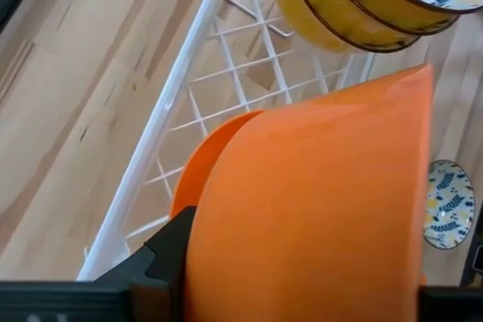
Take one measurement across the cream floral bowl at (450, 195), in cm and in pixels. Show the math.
Actual size ≈ 12.1 cm
Edges: (446, 249), (453, 162)
Apparent size = √((453 − 446)² + (249 − 162)²) = 87 px
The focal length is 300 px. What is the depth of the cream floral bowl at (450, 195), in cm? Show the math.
Depth = focal length × actual size ÷ apparent size = 300 × 12.1 ÷ 87 = 41.7 cm
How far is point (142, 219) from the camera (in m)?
0.322
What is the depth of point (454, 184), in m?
0.435
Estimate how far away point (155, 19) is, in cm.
33.3
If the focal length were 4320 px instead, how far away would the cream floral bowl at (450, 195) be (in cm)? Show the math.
Depth = focal length × actual size ÷ apparent size = 4320 × 12.1 ÷ 87 = 600.8 cm
